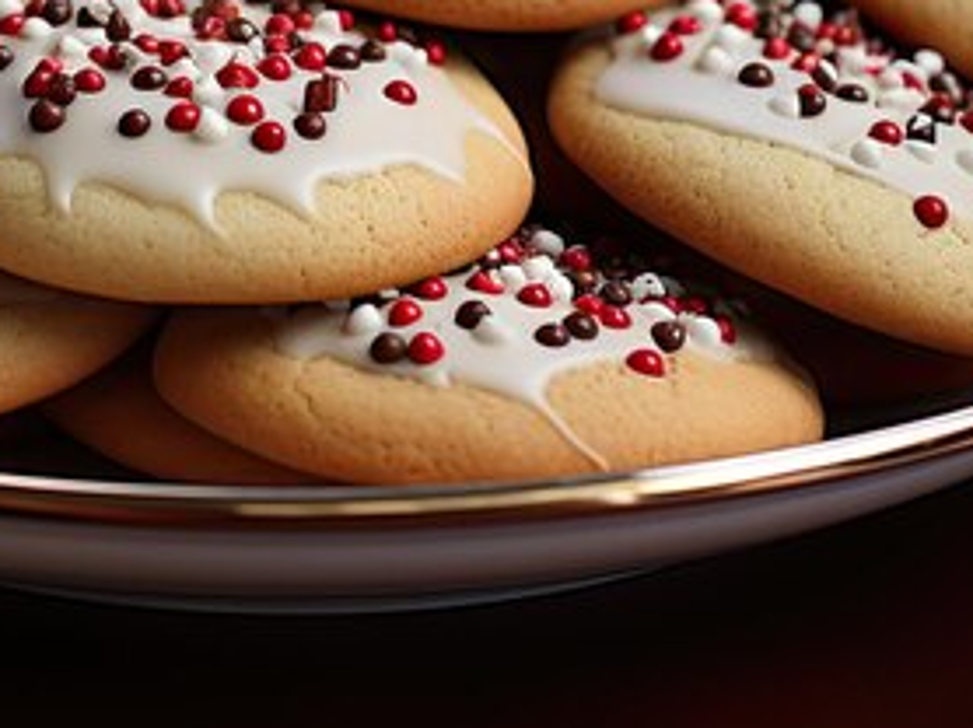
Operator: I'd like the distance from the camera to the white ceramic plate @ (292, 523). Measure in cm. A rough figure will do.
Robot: 38 centimeters
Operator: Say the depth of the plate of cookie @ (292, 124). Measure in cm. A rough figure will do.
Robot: 42 centimeters
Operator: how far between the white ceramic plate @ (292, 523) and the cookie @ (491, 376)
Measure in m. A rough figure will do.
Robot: 0.04 meters
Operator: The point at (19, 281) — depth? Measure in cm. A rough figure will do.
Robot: 42 centimeters
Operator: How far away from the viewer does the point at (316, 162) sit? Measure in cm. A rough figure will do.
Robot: 42 centimeters
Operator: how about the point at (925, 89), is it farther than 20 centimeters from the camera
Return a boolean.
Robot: true
